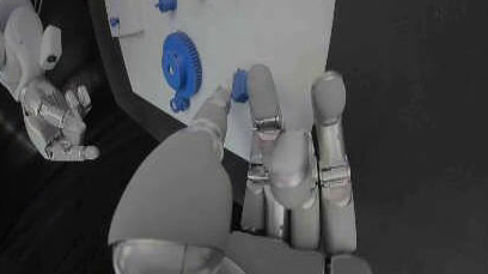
Give me a length estimate for the blue gear at (181, 59). Use cm. No need to be exact. Leave out the unit.
Answer: 8
How far into the scene is the blue gear at (181, 59), counting from the camera? Use cm. No need to be exact. Leave out the unit.
Answer: 15
